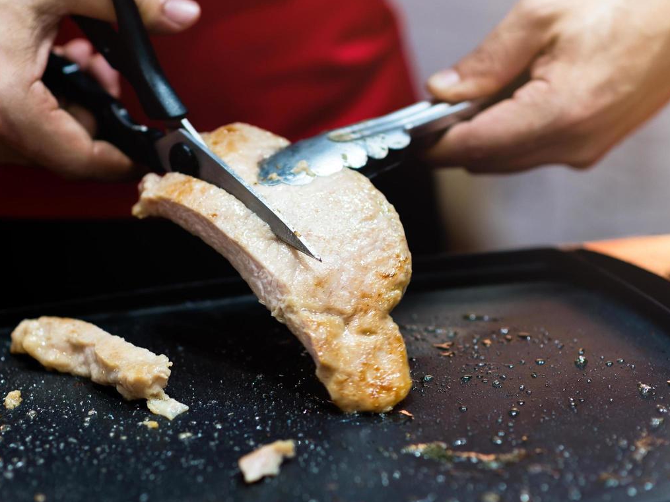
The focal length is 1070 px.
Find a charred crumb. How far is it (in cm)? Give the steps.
Position in the image: (464, 455)
Edge pixels: (401, 450), (525, 457)
Size in the image = sqrt((525 - 401)^2 + (457 - 450)^2) = 124 px
Physical size ≈ 5.3 cm
Depth = focal length * physical size / size in the image = 1070 * 5.3 / 124 = 45.7 cm
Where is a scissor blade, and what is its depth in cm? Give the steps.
Position in the image: (230, 185)
Edge pixels: (165, 134), (321, 259)
Size in the image = sqrt((321 - 165)^2 + (259 - 134)^2) = 200 px
Physical size ≈ 9.8 cm
Depth = focal length * physical size / size in the image = 1070 * 9.8 / 200 = 52.4 cm
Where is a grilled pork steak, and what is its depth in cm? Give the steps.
Position in the image: (296, 278)
Edge pixels: (204, 137), (408, 390)
Size in the image = sqrt((408 - 204)^2 + (390 - 137)^2) = 325 px
Physical size ≈ 15.4 cm
Depth = focal length * physical size / size in the image = 1070 * 15.4 / 325 = 50.7 cm
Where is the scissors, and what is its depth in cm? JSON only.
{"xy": [151, 100], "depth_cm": 54.0}
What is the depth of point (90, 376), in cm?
53.2
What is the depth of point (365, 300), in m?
0.498
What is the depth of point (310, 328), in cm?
49.1
